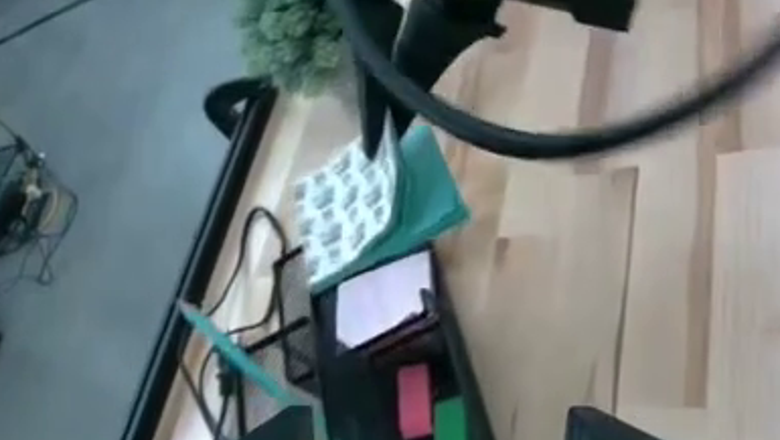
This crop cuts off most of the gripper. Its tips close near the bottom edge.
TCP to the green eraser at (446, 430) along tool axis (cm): 23.5
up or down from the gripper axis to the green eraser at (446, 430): down
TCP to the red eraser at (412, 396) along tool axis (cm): 26.2
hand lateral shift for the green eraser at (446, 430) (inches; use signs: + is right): 1.0
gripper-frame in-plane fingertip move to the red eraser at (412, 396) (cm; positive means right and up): [0.8, -12.5]
